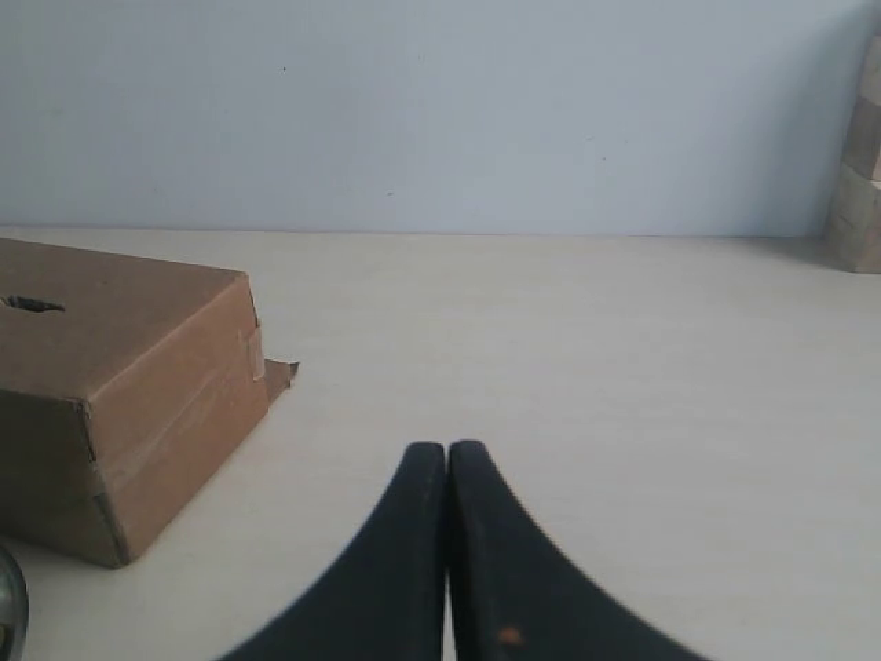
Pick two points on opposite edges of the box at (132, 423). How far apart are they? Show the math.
Physical size ~ 16.7 cm
Edge pixels: (113, 568), (154, 260)
Size in the image = sqrt((154 - 113)**2 + (568 - 260)**2) = 311 px
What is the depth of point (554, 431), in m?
0.423
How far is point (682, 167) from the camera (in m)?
0.637
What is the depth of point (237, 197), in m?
0.685
